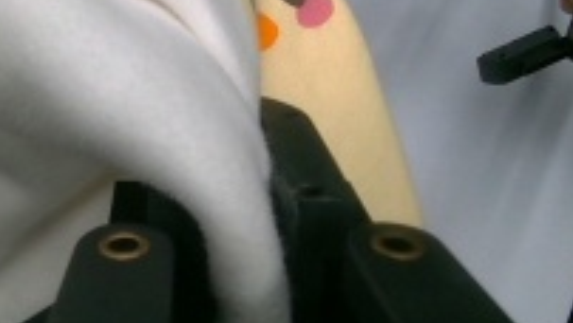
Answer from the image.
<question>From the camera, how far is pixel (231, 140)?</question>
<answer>About 8.0 cm from the camera.</answer>
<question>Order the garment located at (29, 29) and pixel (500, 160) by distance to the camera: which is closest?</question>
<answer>It's the garment located at (29, 29).</answer>
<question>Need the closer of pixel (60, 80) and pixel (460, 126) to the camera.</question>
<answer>Pixel (60, 80) is nearer.</answer>
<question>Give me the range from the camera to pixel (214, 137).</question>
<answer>7.8 cm from the camera.</answer>
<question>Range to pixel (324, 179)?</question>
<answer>Around 8.6 cm.</answer>
